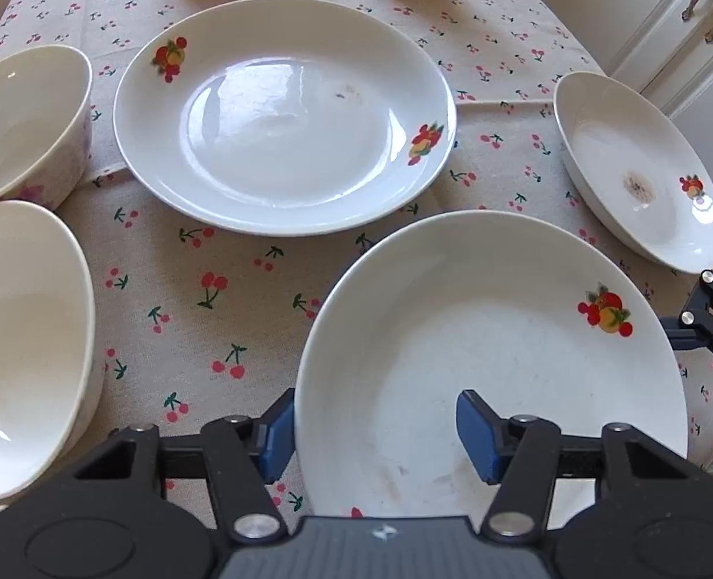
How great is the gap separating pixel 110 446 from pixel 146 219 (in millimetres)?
143

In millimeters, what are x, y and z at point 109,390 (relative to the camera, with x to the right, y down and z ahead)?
(-109, 44, 164)

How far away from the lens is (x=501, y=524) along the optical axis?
0.058 m

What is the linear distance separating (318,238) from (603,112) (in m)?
0.267

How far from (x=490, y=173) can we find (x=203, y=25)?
20.3 centimetres

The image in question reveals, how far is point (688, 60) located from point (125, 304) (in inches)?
37.81

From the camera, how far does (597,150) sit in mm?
285

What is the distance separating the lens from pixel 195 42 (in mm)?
221

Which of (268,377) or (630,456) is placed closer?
(630,456)

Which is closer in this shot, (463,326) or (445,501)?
(445,501)

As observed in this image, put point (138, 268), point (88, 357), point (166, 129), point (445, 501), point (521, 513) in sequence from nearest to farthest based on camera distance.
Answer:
1. point (521, 513)
2. point (88, 357)
3. point (445, 501)
4. point (138, 268)
5. point (166, 129)

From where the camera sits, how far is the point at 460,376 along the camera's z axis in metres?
0.161

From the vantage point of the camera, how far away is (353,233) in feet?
0.712

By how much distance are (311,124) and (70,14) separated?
24.7cm

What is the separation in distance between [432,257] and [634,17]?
36.45 inches

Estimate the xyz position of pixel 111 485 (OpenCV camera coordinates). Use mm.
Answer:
(-46, 36, 65)

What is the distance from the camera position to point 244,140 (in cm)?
22.3

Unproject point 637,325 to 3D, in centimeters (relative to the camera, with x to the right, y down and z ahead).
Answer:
(12.8, 1.6, 16.8)

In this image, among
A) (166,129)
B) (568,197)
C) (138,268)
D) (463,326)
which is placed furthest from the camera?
(568,197)

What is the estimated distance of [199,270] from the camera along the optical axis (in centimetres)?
19.4

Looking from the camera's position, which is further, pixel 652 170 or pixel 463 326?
pixel 652 170

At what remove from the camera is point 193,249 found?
0.197 meters

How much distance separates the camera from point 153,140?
197 mm
